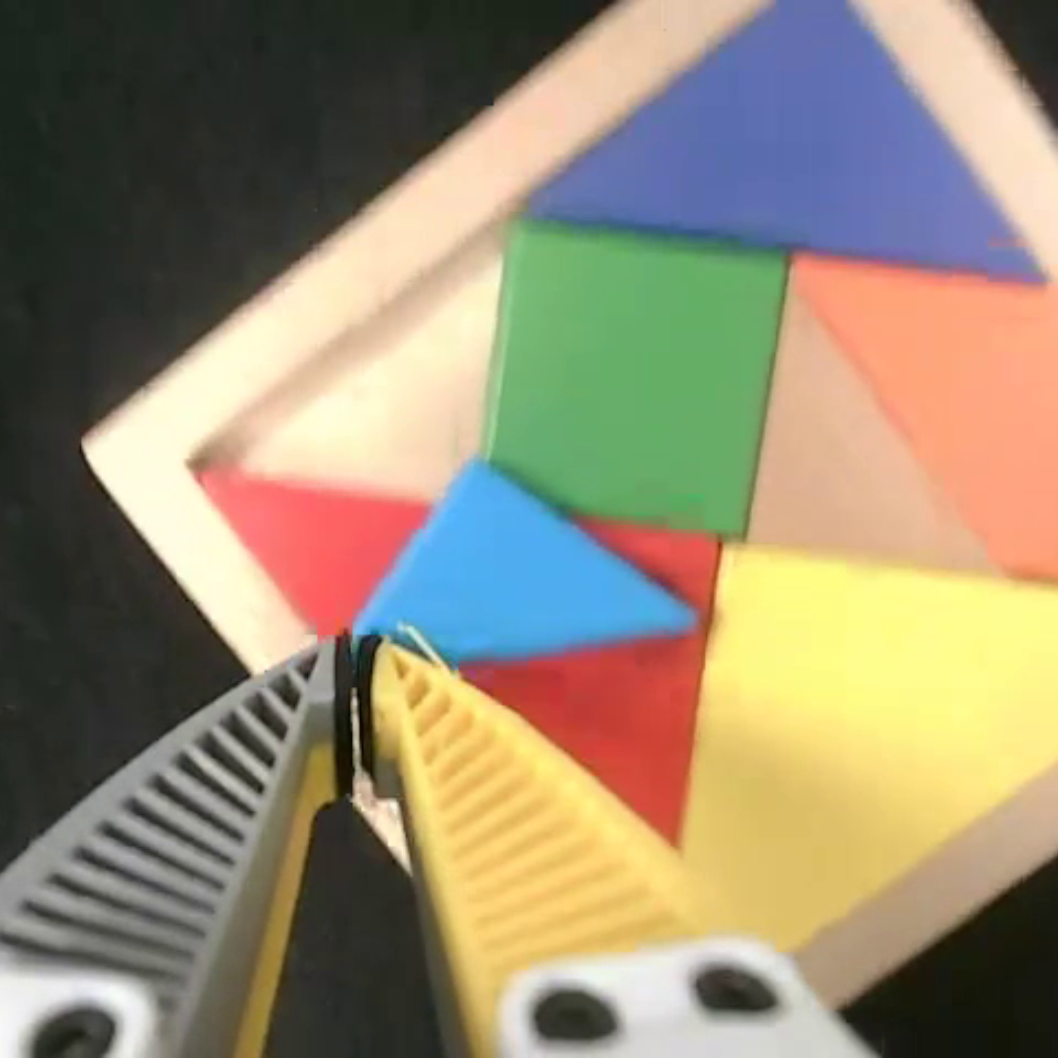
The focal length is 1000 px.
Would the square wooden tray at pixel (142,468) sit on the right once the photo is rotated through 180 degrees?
yes

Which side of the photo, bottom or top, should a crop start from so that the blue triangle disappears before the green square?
bottom

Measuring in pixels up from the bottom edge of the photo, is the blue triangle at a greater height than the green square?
no

